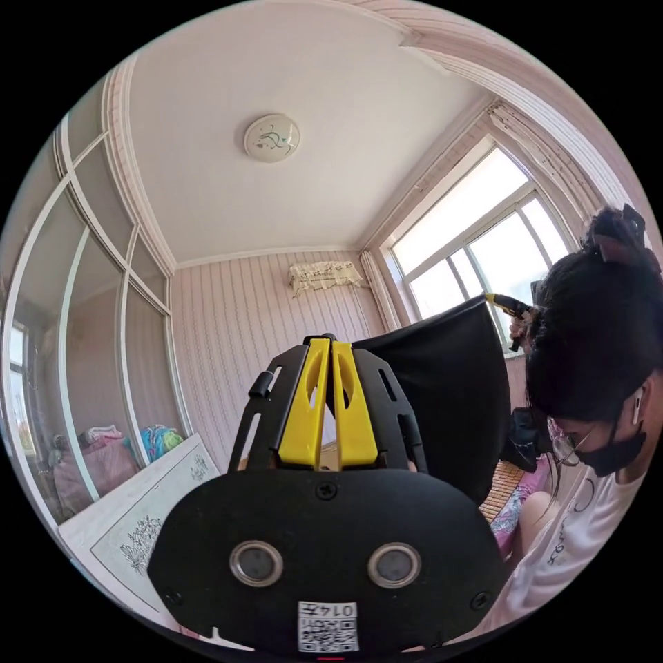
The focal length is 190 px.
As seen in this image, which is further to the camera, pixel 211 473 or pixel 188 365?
pixel 188 365

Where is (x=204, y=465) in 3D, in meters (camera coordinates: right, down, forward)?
(-1.136, 1.110, 1.263)

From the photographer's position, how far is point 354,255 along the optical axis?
268.2 cm

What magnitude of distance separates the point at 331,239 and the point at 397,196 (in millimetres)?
1014

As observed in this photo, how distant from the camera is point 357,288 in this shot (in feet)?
8.249

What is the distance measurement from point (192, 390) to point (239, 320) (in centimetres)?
86.7

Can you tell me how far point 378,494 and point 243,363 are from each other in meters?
2.007

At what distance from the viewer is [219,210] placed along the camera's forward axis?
1358 mm

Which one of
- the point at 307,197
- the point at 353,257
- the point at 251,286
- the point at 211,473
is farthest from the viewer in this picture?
the point at 353,257

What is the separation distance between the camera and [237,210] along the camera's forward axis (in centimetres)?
145.9

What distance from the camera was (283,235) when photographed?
2041mm

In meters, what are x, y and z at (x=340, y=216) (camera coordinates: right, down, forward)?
(0.070, -1.398, 1.975)

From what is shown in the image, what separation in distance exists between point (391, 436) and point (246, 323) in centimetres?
209.1

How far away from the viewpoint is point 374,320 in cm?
247.8

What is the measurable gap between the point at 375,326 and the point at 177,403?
241.4 cm

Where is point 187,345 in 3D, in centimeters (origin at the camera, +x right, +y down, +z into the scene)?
(-149.7, 7.1, 165.4)

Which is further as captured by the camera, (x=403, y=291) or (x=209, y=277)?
(x=403, y=291)

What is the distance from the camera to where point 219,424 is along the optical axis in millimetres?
1592

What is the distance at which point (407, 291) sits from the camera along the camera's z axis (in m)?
2.392

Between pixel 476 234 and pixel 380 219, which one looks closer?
pixel 476 234

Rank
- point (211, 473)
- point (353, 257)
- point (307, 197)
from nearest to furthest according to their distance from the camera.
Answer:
point (211, 473)
point (307, 197)
point (353, 257)

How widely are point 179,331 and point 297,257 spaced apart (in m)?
1.649

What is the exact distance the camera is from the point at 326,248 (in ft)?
8.264
